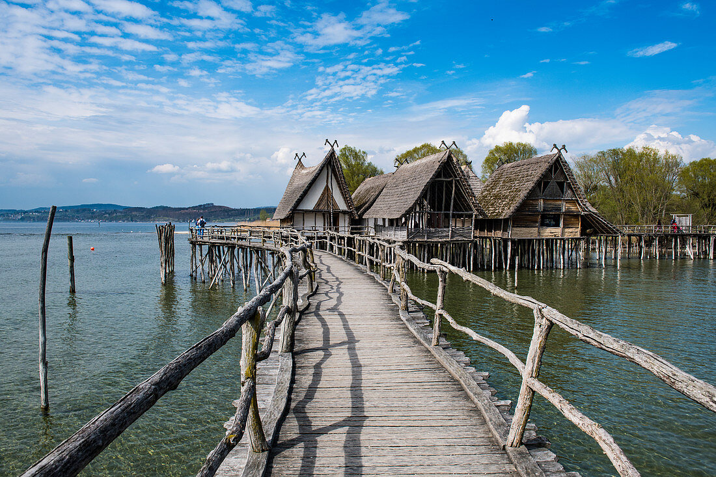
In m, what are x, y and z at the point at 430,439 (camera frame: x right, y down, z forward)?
(0.58, 1.60, 3.37)

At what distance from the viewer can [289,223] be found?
90.8 feet

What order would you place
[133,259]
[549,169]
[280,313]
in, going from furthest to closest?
1. [133,259]
2. [549,169]
3. [280,313]

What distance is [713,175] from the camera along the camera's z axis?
138ft

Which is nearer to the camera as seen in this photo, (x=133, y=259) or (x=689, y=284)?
(x=689, y=284)

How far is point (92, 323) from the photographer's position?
1360 cm

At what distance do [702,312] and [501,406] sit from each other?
14771 millimetres

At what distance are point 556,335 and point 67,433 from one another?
35.4 ft

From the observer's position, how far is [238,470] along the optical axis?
9.65 feet

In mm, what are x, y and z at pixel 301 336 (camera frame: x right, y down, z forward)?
(-822, 1426, 6195)

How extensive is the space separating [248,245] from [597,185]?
41999 millimetres

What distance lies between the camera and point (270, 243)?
72.7 ft

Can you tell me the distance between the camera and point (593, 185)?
154 feet

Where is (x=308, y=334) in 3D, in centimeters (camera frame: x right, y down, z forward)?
(-73, 142, 627)

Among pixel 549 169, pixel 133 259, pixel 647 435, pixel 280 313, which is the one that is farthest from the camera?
pixel 133 259

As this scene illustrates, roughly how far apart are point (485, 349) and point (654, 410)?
11.2 feet

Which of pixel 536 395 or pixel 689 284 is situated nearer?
pixel 536 395

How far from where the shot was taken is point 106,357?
10109mm

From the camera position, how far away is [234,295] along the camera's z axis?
60.5 feet

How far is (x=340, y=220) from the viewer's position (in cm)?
2780

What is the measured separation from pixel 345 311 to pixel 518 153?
44.9 meters

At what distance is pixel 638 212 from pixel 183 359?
50154 mm

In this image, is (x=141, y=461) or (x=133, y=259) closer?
(x=141, y=461)
